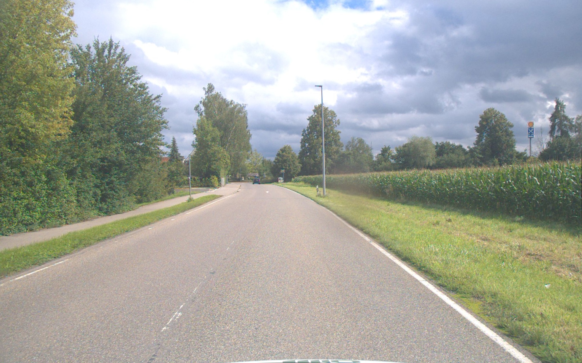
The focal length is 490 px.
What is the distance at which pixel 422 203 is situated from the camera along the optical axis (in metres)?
27.8

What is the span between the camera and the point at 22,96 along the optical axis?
57.2ft

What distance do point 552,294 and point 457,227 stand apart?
8513 mm

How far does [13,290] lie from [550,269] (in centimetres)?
821

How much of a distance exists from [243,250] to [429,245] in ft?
12.6

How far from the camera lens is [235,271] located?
7693mm

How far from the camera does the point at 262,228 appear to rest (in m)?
14.3

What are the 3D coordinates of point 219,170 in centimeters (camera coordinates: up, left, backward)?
(110, 1063, -6824)

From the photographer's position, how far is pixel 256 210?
22.6 metres

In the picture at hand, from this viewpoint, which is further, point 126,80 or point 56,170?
point 126,80

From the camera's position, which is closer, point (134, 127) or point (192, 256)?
point (192, 256)

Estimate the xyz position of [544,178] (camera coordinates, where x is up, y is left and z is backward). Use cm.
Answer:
(2, -852, -1676)

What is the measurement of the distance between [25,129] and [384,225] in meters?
12.8

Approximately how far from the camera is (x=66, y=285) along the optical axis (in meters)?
7.24

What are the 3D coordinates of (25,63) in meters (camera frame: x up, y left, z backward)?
(3.73, 9.21, -16.65)

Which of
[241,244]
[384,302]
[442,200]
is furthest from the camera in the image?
[442,200]

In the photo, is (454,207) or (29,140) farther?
(454,207)

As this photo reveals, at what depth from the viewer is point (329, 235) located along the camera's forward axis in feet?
42.0

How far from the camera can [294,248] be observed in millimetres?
10296

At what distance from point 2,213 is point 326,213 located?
12.2m

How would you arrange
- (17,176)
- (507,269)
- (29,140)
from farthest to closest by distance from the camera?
(29,140), (17,176), (507,269)

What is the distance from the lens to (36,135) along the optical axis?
1912cm

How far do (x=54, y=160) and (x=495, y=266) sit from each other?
60.9 ft
